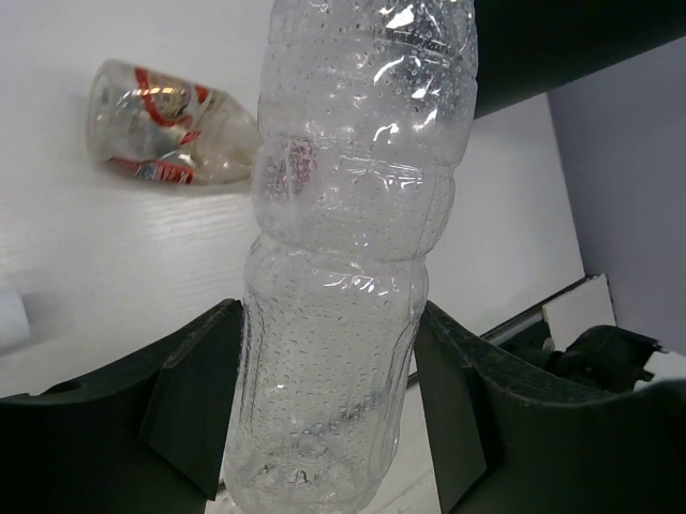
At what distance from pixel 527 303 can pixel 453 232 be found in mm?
165

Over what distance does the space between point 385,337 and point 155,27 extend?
0.31m

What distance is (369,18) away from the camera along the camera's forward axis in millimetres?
95

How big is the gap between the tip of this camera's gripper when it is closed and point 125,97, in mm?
188

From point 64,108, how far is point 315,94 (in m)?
0.25

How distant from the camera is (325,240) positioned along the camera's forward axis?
0.11 m

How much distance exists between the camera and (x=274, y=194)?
10.8 centimetres

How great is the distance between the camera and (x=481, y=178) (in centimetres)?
52.5

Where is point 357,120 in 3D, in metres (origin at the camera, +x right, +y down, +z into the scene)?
(0.003, -0.034, 0.099)

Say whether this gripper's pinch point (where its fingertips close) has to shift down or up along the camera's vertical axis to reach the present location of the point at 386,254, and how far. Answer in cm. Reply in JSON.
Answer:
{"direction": "up", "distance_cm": 1.9}

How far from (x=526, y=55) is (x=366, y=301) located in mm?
334

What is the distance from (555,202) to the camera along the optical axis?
62.8 cm

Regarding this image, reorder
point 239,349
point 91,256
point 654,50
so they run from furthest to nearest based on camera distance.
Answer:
point 654,50, point 91,256, point 239,349

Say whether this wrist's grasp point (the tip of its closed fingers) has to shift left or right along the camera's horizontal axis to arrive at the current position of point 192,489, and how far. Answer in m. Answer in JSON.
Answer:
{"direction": "left", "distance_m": 0.031}

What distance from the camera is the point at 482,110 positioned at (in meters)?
0.44

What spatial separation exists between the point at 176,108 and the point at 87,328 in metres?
0.15

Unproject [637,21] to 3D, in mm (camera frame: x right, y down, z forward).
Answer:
(208, -172, 296)

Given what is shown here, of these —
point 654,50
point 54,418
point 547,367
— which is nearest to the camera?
point 54,418

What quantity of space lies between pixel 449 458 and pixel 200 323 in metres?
0.08

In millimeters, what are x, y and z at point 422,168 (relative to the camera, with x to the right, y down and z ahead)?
(19, -24, 106)

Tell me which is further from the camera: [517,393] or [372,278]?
[372,278]

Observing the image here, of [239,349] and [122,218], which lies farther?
[122,218]

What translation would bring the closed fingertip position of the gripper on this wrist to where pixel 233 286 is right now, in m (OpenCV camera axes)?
(-0.081, 0.002, 0.172)

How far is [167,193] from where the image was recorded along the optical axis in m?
0.30

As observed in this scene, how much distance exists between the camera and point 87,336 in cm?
26.2

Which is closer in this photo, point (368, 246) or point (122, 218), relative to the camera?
point (368, 246)

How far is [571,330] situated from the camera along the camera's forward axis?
23.68 inches
